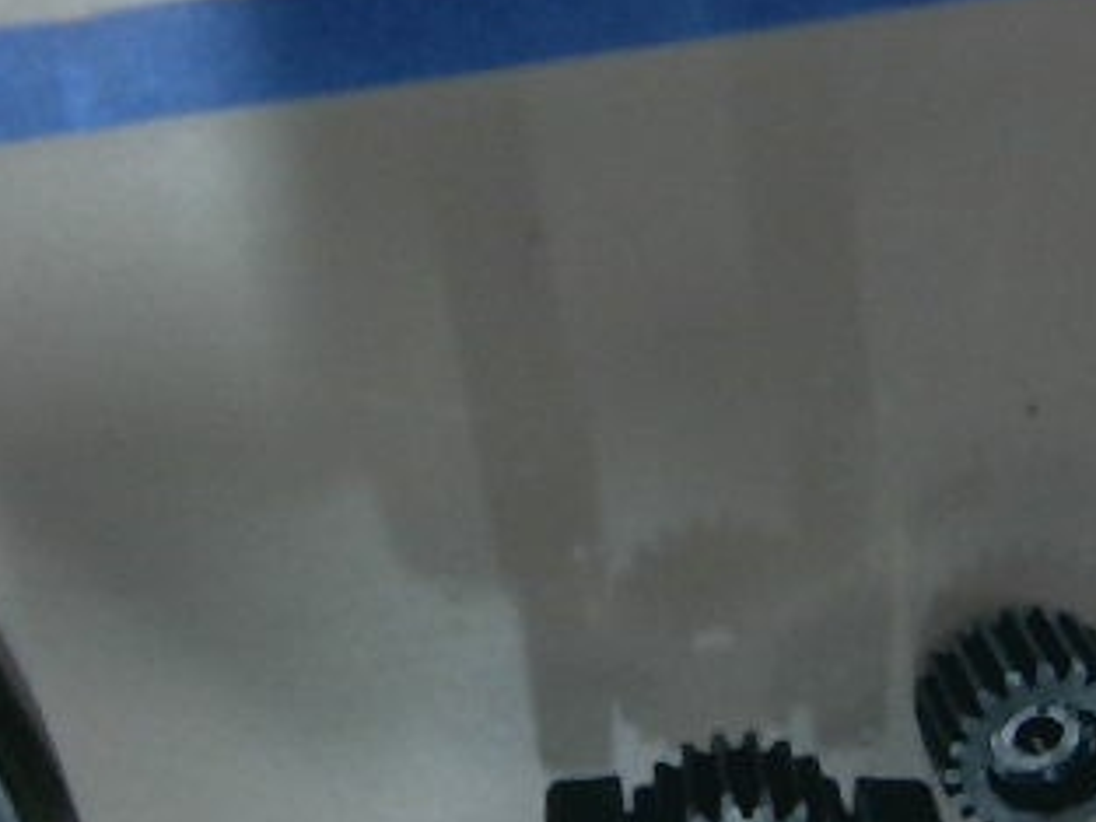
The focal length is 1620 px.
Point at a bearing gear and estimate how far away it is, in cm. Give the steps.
Position in the image: (1034, 715)
Opposite edges: (969, 632), (1094, 818)
Size in pixels = √((1094 - 969)² + (818 - 632)²) = 224 px
Real size ≈ 2.3 cm
Depth = focal length × real size / size in pixels = 1620 × 2.3 / 224 = 16.6 cm
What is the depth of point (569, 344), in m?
0.152
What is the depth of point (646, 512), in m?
0.158
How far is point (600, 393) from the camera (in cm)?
15.4
